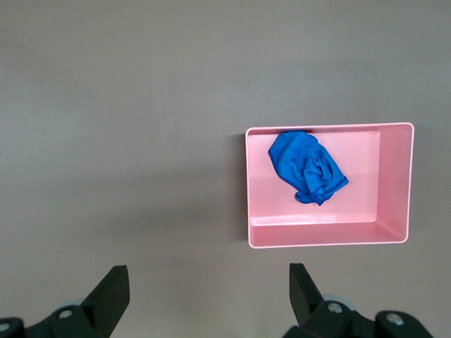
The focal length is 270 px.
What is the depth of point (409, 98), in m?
0.596
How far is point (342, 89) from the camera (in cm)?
59.5
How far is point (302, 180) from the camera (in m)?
0.592
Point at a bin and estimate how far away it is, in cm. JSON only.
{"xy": [394, 175], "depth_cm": 56.8}
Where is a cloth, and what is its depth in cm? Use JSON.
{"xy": [306, 167], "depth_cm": 58.2}
